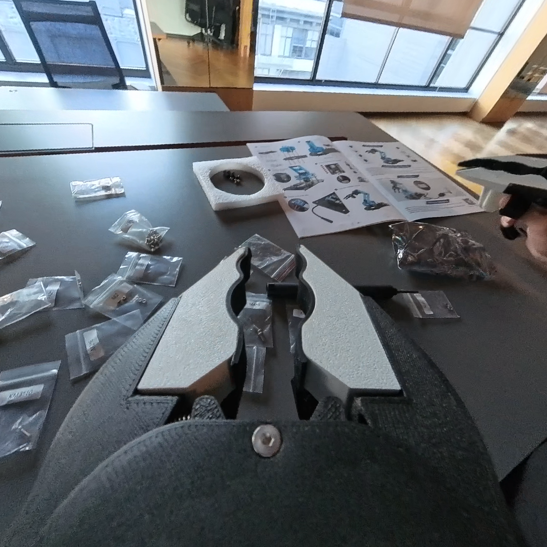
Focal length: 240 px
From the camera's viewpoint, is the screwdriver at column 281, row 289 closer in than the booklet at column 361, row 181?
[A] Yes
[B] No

A

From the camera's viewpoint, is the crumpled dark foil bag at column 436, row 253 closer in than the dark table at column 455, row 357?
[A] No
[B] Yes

A

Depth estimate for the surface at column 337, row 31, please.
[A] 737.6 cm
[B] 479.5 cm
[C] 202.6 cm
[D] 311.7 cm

D

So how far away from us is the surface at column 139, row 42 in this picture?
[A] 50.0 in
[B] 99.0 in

B

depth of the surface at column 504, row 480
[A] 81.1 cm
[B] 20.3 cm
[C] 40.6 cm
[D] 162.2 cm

B

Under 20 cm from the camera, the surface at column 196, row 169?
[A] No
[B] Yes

A

